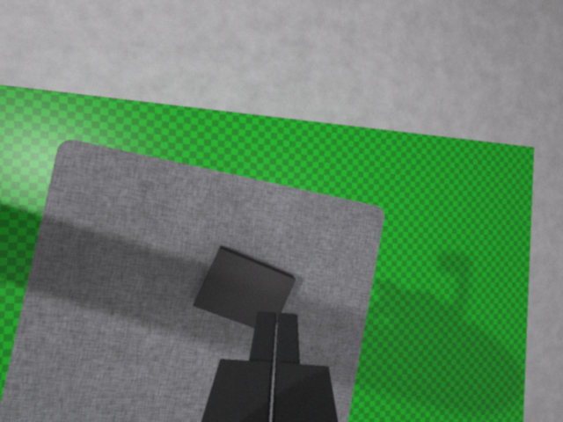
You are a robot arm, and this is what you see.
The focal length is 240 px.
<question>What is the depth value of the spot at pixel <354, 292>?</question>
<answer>36.7 cm</answer>
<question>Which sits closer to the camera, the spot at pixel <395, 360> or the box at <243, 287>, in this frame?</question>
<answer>the box at <243, 287></answer>
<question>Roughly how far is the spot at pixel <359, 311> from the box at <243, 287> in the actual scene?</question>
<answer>18.7 cm</answer>
